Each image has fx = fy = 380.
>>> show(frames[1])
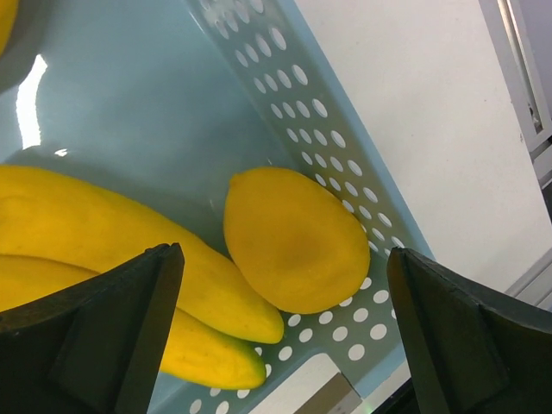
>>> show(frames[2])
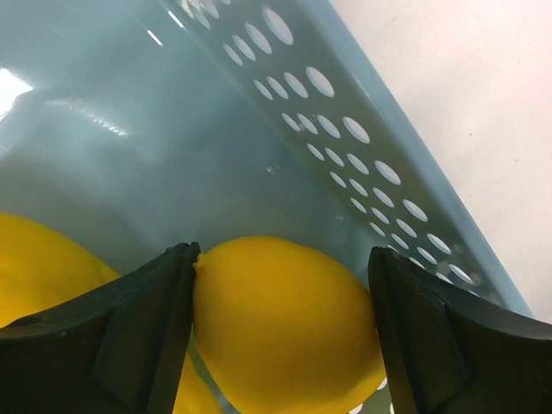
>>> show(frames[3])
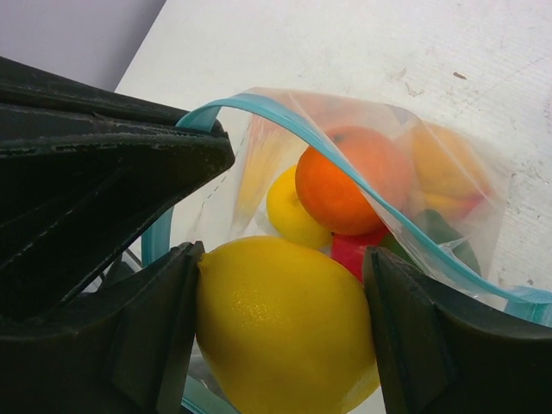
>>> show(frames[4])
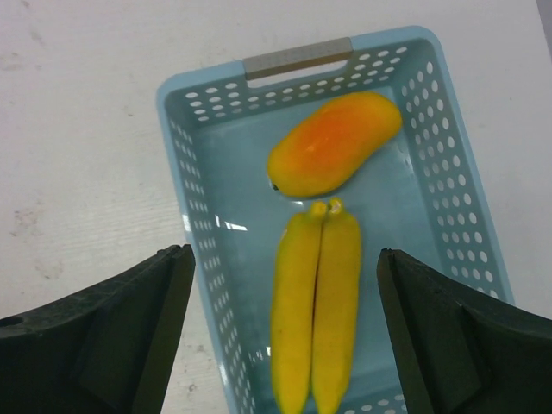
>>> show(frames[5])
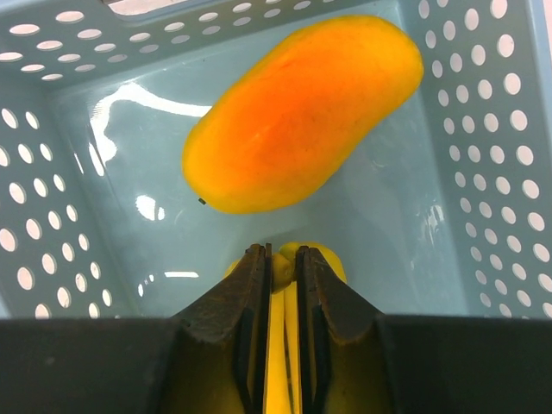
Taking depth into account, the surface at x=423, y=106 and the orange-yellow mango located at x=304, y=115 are 9.4 cm apart.
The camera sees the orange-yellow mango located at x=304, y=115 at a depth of 15.1 cm.
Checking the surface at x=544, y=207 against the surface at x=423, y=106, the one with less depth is the surface at x=544, y=207.
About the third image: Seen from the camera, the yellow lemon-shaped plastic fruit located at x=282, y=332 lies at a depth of 11.2 cm.
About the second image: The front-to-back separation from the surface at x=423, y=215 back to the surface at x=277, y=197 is 5.3 cm.
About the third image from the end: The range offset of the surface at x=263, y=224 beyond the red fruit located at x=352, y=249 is 14.0 cm.
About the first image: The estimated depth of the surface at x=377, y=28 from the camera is 22.1 cm.
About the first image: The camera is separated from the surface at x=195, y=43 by 18.9 cm.
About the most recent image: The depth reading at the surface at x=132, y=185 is 20.0 cm.
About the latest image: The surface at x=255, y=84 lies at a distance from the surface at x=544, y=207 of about 13.0 cm.
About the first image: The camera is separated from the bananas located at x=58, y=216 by 15.3 cm.
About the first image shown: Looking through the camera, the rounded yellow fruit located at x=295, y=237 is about 17.4 cm away.
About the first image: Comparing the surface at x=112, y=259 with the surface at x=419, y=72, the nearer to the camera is the surface at x=112, y=259.
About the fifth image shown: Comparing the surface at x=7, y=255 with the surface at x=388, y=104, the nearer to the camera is the surface at x=7, y=255.
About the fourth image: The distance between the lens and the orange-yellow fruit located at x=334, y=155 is 29.0 cm.
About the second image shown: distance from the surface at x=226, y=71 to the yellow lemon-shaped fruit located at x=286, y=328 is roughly 9.4 cm
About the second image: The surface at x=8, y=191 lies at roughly 13.5 cm from the camera.
